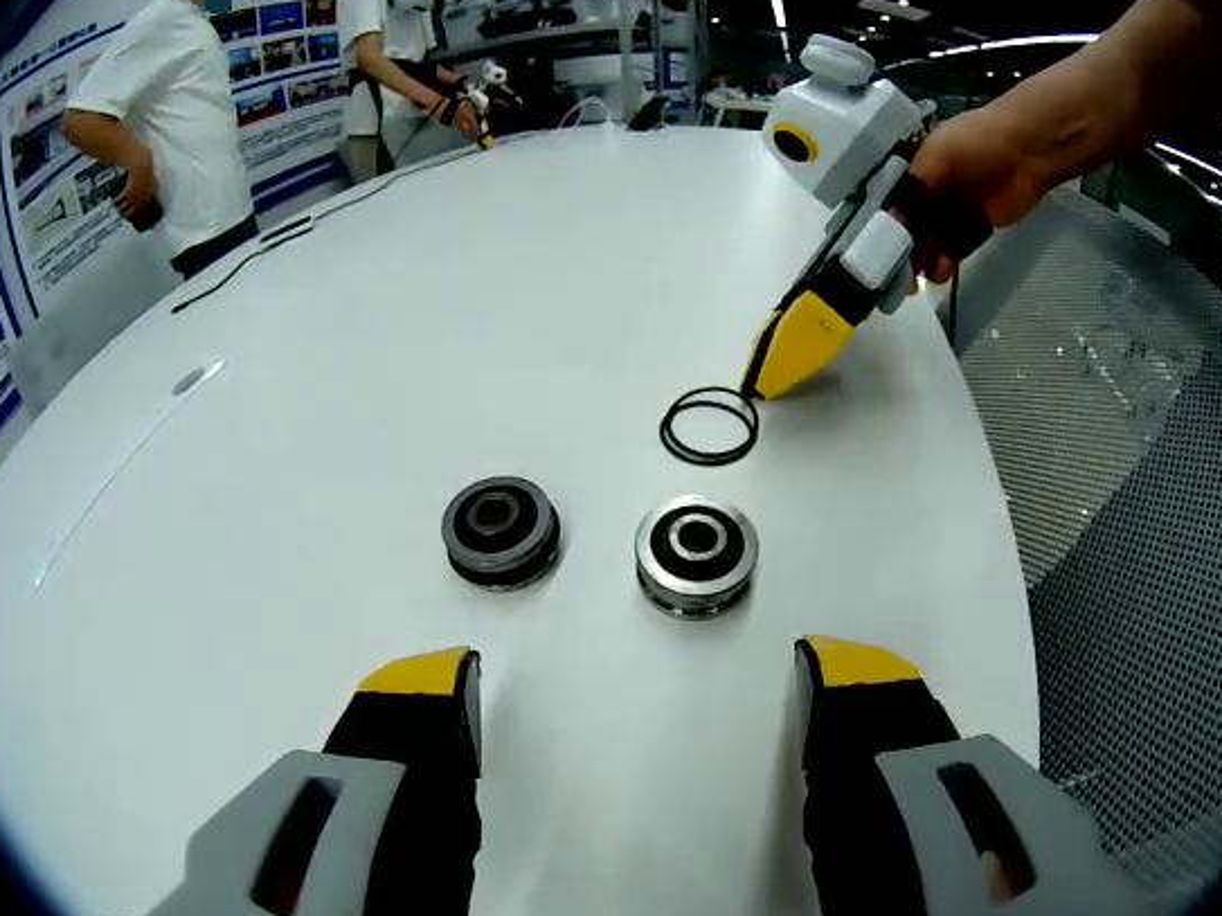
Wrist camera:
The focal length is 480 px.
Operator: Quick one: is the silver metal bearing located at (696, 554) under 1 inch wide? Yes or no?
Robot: No
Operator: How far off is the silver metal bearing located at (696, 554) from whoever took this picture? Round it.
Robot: 6 inches
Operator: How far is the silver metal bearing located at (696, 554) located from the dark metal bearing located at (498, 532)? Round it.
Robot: 3 inches
